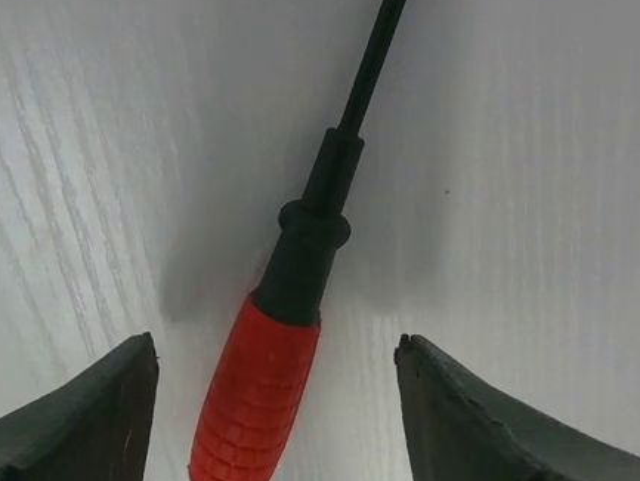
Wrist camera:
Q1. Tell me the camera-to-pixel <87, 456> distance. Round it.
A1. 0.09 metres

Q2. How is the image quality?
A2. The image is slightly soft, with diffuse light and faint shadows on the pale surface.

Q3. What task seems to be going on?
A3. The gripper seems to be lining up to pick up a red and black hand tool.

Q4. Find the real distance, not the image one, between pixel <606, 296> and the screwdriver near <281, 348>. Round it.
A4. 0.09 metres

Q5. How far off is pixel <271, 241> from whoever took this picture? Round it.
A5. 0.16 metres

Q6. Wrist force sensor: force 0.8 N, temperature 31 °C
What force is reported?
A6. 0.8 N

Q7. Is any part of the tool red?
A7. Yes, the grip is red.

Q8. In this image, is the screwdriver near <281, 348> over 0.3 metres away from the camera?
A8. Nope

